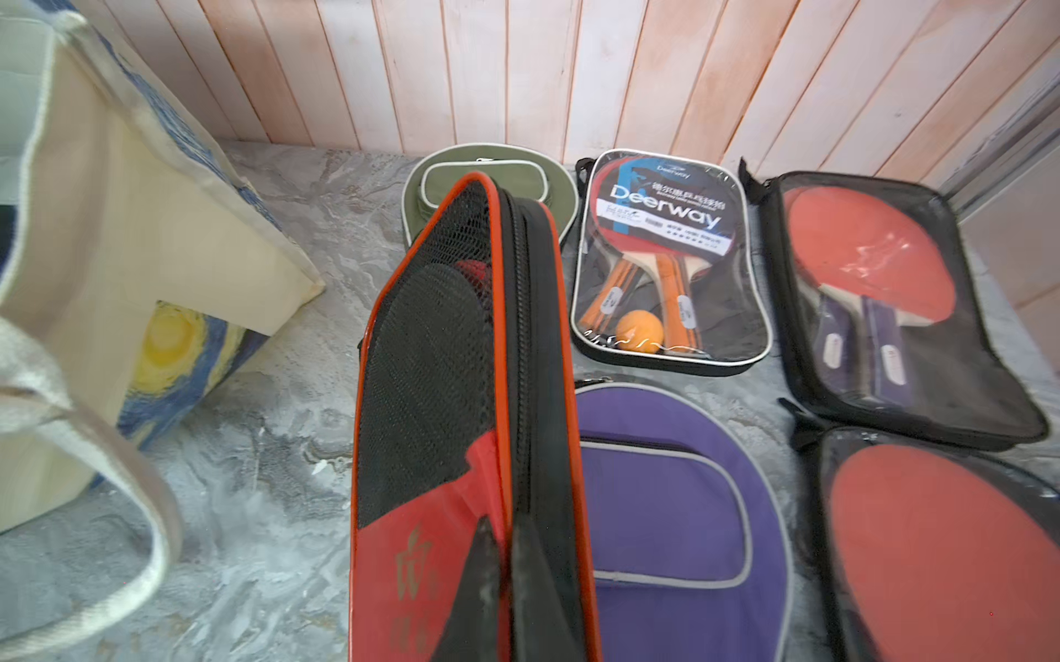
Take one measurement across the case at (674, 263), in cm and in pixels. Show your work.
True span ≈ 16.3 cm
Opposite edges: (578, 252), (752, 272)
Apparent span = √((752 − 578)² + (272 − 252)²) = 175 px
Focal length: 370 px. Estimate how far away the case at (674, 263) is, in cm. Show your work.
Depth = focal length × true span ÷ apparent span = 370 × 16.3 ÷ 175 = 34.5 cm
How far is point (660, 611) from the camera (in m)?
0.237
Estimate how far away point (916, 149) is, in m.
0.414
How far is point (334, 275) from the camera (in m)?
0.398
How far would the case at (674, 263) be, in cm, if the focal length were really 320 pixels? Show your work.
Depth = focal length × true span ÷ apparent span = 320 × 16.3 ÷ 175 = 29.8 cm
